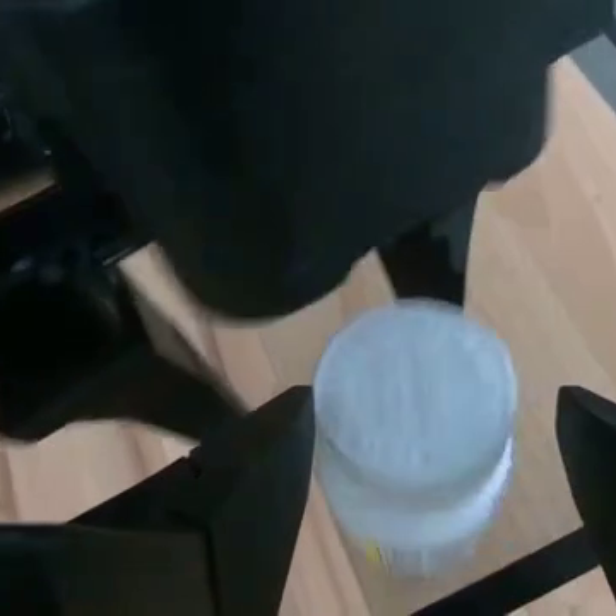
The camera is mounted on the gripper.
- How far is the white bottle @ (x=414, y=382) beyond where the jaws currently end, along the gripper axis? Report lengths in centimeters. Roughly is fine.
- The white bottle @ (x=414, y=382) is 1 centimeter ahead.
